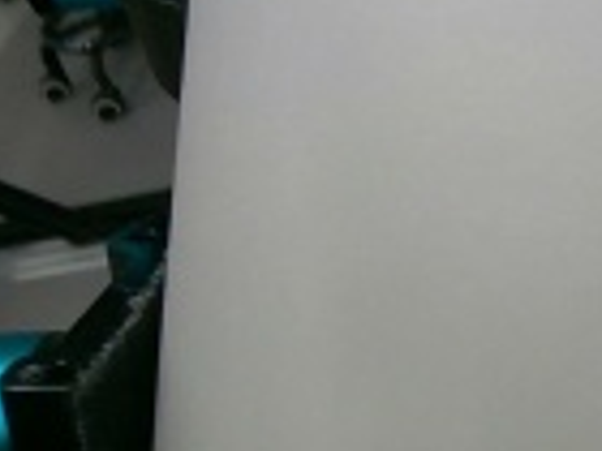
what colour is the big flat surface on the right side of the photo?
it's a plain light grey or off-white.
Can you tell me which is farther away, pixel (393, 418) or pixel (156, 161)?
Pixel (156, 161).
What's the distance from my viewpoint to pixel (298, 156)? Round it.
Approximately 0.08 metres.
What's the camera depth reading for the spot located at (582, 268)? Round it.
Approximately 0.07 metres.
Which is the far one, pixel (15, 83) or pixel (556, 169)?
Pixel (15, 83).
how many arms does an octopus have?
an octopus has eight arms.
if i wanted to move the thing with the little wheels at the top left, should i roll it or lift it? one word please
roll
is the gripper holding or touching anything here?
no, i can't see it holding or touching anything.
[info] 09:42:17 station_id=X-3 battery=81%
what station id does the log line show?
the station id is X-3.
